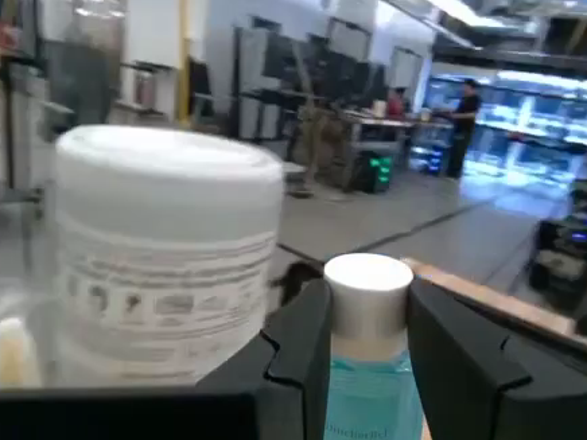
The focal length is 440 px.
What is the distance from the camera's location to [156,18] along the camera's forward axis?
15.140 feet

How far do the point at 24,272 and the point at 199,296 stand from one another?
7.728 feet

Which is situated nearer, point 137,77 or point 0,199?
point 0,199

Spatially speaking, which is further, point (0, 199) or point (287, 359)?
point (0, 199)

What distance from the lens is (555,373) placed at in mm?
59

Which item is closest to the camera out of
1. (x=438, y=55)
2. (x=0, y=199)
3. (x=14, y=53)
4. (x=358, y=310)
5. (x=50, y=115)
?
(x=358, y=310)

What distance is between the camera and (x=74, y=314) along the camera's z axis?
194 millimetres

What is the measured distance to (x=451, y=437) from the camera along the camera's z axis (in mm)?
76

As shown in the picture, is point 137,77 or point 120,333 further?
point 137,77

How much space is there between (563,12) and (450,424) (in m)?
5.636

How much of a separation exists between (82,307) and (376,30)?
551.7 cm

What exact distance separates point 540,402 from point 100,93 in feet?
12.112

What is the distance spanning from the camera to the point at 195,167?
0.182 metres

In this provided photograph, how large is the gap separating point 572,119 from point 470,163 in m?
1.175

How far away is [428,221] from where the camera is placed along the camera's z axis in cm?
400.6

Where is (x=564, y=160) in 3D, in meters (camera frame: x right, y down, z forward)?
(3.049, -0.666, 4.650)

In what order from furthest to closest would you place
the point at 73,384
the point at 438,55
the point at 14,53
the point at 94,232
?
the point at 438,55 → the point at 14,53 → the point at 73,384 → the point at 94,232

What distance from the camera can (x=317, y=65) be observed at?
459.5 centimetres

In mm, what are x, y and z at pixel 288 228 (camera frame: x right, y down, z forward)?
(-30, 61, 3307)

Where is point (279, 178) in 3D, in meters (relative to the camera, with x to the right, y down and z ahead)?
(-0.006, -0.020, 0.212)

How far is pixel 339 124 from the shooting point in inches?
176.90

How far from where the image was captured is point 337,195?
444.8 cm

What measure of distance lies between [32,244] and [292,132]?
2957 millimetres
